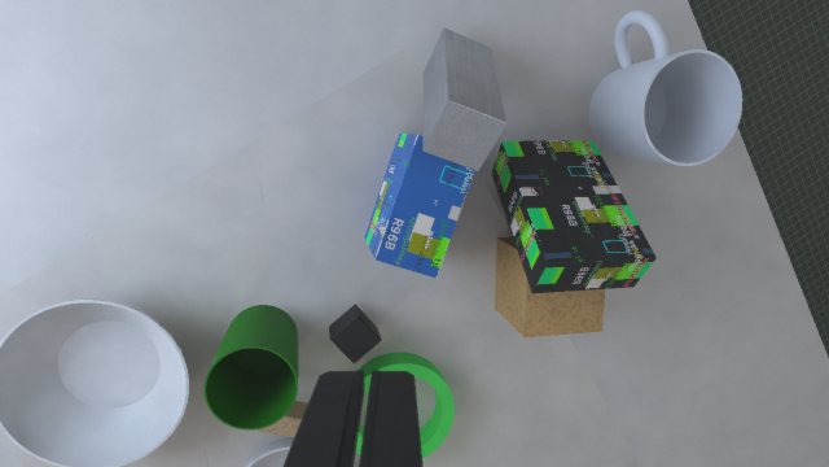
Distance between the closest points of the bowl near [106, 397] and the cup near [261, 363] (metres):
0.021
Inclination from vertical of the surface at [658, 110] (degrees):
90
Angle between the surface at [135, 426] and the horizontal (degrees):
48
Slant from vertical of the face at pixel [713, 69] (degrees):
1
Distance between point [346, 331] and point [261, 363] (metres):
0.082
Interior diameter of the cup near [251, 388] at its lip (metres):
0.059
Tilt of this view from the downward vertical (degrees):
16
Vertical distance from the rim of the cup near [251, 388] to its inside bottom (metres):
0.084
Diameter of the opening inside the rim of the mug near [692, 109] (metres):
0.080
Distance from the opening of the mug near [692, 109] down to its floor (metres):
0.080
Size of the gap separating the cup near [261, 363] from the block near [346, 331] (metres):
0.026
